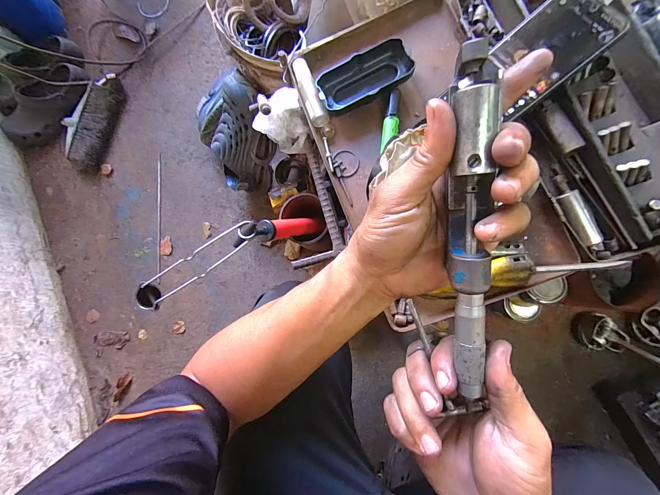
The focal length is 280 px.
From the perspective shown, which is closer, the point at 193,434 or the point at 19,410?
the point at 193,434

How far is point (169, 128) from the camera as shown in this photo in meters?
0.769

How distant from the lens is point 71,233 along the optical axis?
2.487 ft

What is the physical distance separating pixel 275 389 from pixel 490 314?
550 millimetres

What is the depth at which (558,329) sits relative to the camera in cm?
61.2

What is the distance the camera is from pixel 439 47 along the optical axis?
1.133 feet

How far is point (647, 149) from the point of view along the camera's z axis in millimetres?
282

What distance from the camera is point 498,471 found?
0.174 m

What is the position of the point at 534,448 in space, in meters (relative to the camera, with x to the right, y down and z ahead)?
(0.121, 0.119, 0.168)

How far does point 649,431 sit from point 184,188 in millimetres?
1115

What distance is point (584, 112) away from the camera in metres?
0.287

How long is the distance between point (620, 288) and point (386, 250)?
1.753ft

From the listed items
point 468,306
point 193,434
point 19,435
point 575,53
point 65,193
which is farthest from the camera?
point 65,193

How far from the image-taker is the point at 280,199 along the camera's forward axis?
591 millimetres

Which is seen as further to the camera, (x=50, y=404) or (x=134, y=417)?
(x=50, y=404)

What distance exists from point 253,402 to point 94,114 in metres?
0.906

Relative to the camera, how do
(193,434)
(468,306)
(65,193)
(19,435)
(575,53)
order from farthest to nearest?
(65,193), (19,435), (575,53), (193,434), (468,306)

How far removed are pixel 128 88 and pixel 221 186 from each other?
15.62 inches

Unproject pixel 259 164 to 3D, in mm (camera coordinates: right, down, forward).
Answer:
(-148, -175, 597)

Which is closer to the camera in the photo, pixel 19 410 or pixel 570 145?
pixel 570 145

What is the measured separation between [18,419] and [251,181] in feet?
2.181

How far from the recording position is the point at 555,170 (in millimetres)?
309

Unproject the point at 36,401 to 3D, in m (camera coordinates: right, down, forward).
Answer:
(-0.626, 0.328, 0.606)
